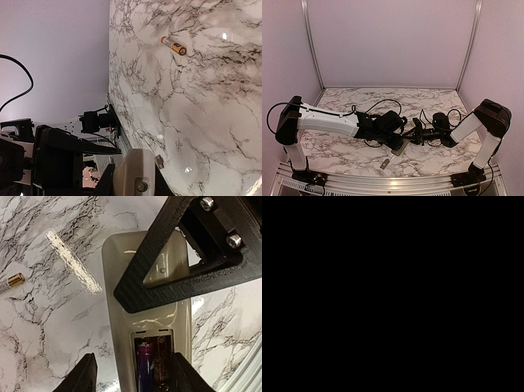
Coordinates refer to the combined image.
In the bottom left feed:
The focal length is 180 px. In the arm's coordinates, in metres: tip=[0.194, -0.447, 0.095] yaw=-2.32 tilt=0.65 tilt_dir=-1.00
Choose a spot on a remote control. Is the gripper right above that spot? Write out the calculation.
Remote control: at (117, 274)
Spot straight below the gripper: (131, 359)
Offset right in the picture ≈ -0.009 m
Offset up in the picture ≈ 0.049 m
Picture right, in the arm's axes = (cos(yaw), sin(yaw)) = (cos(-2.32), sin(-2.32)) = (-0.681, -0.732)
Picture up, in the arm's axes = (-sin(yaw), cos(yaw)) = (0.732, -0.681)
Move = offset right × picture right + offset up × picture up = -0.009 × (-0.681, -0.732) + 0.049 × (0.732, -0.681) = (0.042, -0.027) m
Target = tip + move = (0.194, -0.447) + (0.042, -0.027) = (0.236, -0.474) m
Distance to move = √(0.042² + (-0.027)²) = 0.050 m
Lined up (within 0.02 m)? 0.050 ≥ 0.02, so no
